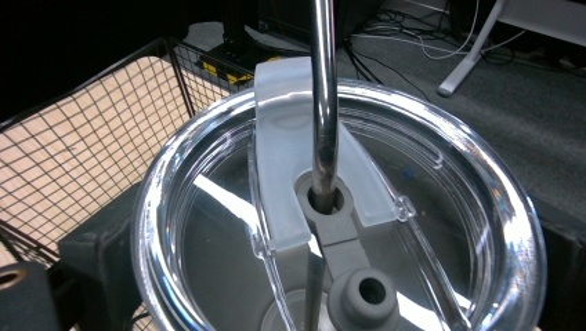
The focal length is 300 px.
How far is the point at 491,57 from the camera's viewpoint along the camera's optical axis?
173.4cm

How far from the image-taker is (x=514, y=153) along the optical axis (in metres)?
1.27

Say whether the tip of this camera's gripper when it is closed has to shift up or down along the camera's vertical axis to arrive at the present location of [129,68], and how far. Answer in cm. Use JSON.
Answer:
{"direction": "up", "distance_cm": 18.0}

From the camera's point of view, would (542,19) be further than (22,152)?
Yes

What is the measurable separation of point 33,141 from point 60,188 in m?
0.11

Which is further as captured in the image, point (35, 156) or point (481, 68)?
point (481, 68)

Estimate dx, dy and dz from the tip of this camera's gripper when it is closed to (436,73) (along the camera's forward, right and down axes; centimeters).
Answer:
(148.1, 75.6, -49.5)

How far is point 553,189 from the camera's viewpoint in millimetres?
1162

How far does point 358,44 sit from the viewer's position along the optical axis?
1750 mm

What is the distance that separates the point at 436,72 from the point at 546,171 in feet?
2.31

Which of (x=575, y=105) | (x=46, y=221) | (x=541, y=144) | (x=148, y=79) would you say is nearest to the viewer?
(x=46, y=221)

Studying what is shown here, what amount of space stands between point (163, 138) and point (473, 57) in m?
1.74

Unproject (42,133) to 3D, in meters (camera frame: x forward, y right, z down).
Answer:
(0.423, -0.355, -0.046)

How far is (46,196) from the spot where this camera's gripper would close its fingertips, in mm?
386

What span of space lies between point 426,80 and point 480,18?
53.0 centimetres

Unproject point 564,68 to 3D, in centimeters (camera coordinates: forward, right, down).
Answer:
(165.9, 151.1, -54.0)

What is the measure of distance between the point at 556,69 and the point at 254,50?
167.8cm

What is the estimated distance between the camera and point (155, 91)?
0.49 metres

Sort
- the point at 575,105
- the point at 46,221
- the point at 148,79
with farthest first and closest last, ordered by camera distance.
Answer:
the point at 575,105, the point at 148,79, the point at 46,221

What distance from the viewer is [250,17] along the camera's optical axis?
159.6 centimetres

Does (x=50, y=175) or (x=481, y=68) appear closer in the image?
(x=50, y=175)

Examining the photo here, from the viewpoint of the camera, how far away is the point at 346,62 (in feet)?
5.36

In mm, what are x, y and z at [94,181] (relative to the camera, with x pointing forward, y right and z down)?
(377, -250, 20)

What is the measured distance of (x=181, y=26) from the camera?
1.46 m

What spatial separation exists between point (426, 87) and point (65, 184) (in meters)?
1.56

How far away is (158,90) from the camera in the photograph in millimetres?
493

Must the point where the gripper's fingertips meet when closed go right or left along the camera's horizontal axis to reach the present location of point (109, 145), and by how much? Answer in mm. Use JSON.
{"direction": "left", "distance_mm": 262}
